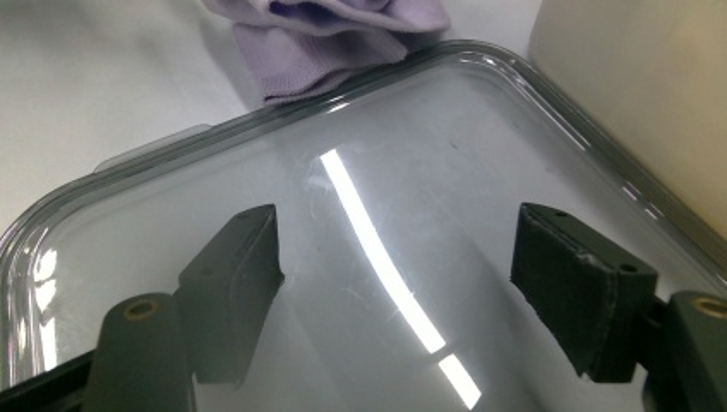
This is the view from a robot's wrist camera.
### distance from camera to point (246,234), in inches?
Approximately 3.0 inches.

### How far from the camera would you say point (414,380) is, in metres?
Approximately 0.100 metres.

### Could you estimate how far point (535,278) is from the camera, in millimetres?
Approximately 82 millimetres.

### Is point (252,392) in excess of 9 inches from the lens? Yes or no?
No.

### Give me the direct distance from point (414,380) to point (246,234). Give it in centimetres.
Approximately 6.1 centimetres.

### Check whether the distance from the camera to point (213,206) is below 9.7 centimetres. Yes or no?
No.

